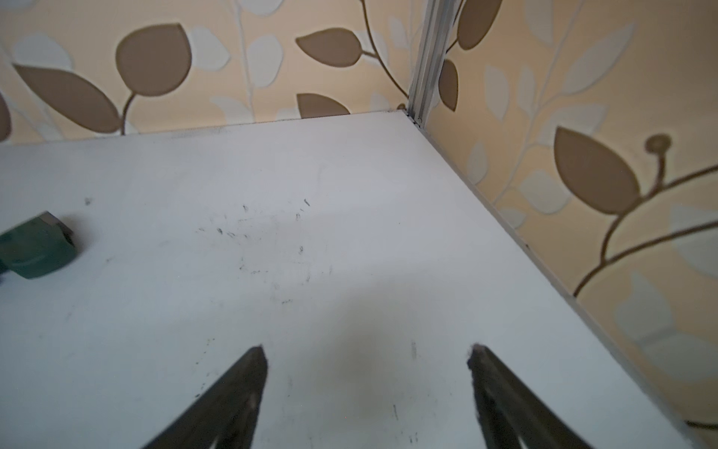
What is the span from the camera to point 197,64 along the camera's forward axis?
0.371 meters

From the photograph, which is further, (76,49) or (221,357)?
(76,49)

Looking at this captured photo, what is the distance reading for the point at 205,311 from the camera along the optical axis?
0.218 meters

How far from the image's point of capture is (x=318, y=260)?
10.29 inches

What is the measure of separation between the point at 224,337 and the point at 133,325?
0.248 feet

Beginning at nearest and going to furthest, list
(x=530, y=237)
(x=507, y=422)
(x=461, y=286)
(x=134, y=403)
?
(x=507, y=422), (x=134, y=403), (x=461, y=286), (x=530, y=237)

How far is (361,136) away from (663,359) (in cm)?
43.4

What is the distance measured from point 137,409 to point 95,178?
279 millimetres

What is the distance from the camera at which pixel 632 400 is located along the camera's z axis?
0.202 m

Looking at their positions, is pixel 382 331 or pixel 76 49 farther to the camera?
pixel 76 49

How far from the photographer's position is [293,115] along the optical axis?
0.466 m

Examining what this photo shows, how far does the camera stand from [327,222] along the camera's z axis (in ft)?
0.970

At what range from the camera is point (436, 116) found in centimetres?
51.5

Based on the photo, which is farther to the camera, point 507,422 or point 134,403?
point 134,403

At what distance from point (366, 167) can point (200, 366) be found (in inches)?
11.01

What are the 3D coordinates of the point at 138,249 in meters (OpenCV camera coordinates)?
(-0.230, 0.030, 0.251)

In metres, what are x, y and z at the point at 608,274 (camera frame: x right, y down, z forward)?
(0.265, 0.059, 0.278)

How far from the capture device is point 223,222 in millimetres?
283

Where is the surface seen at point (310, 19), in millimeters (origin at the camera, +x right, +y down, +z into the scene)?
(-88, -281, 383)

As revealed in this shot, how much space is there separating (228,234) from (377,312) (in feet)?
0.580

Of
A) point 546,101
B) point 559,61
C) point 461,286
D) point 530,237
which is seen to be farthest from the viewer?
point 530,237

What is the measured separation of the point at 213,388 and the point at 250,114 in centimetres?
45.6

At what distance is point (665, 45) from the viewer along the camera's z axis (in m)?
0.211
